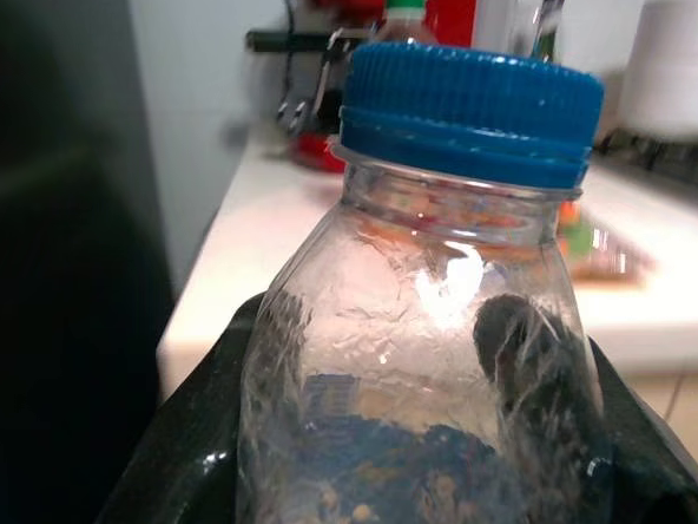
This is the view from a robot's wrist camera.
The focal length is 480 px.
In this image, which is closer: the point at (364, 131) or the point at (316, 168)? the point at (364, 131)
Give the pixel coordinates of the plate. I'd need a view that shows the plate, and this one doesn't.
Tell me the distance from the camera to the blue cap at (468, 107). Measure in inches. 2.3 inches
